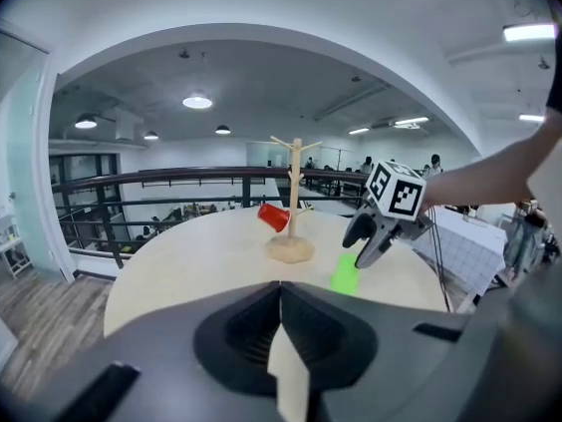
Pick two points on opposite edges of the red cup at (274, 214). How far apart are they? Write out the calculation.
True span ~ 8.7 cm
Edges: (262, 205), (286, 224)
Apparent span = sqrt((286 - 262)**2 + (224 - 205)**2) = 31 px
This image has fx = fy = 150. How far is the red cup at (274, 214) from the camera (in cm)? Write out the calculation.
Depth = focal length * true span / apparent span = 150 * 8.7 / 31 = 42.1 cm
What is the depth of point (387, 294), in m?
0.292
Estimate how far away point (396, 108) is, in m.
3.740
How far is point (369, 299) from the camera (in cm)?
28.6
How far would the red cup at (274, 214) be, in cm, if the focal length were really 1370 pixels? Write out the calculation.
Depth = focal length * true span / apparent span = 1370 * 8.7 / 31 = 384.5 cm
